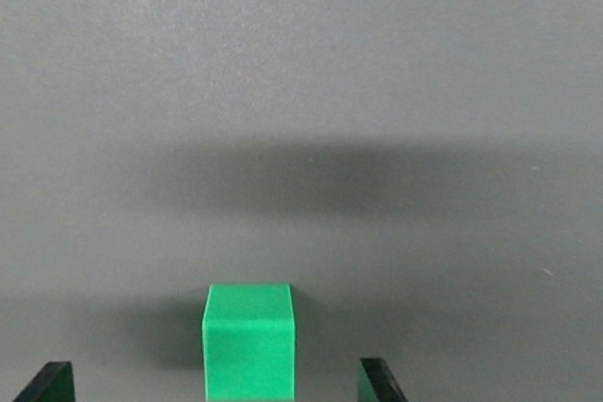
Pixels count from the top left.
end effector advance needed to reach the green cube: 29mm
the green cube horizontal offset from tool tip: Right: 9mm
in-hand camera vertical offset from the gripper's centerline to the green cube: Up: 15mm
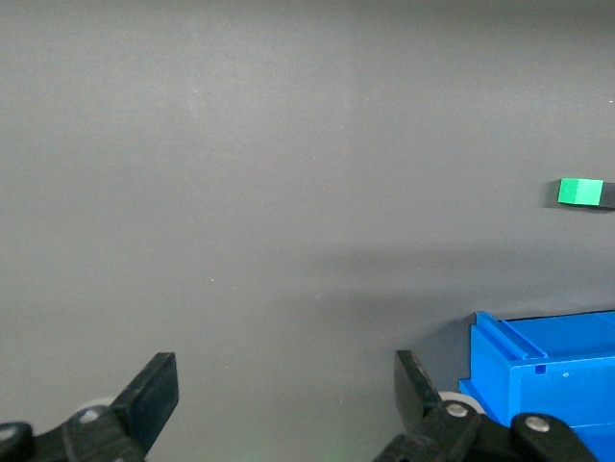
end effector advance needed to reach the blue bin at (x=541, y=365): 260mm
the blue bin horizontal offset from tool tip: Right: 281mm
